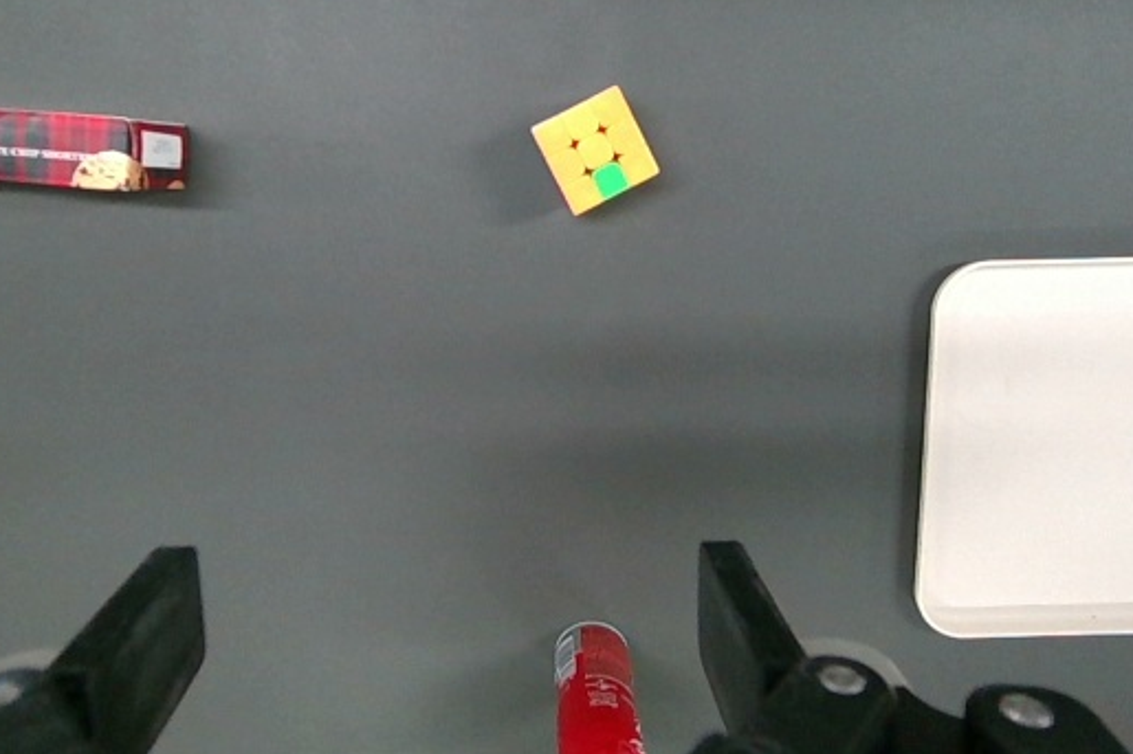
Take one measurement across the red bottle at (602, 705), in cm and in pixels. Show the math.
Physical span ≈ 4.6 cm
Endpoints: (560, 707), (635, 704)
Apparent span = sqrt((635 - 560)^2 + (707 - 704)^2) = 75 px
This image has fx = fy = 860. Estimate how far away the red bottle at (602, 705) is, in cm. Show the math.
Depth = focal length * physical span / apparent span = 860 * 4.6 / 75 = 52.7 cm
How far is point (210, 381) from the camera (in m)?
0.566
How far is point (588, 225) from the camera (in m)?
0.551
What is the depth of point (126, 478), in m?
0.577
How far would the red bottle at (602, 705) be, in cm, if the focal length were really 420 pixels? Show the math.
Depth = focal length * physical span / apparent span = 420 * 4.6 / 75 = 25.8 cm
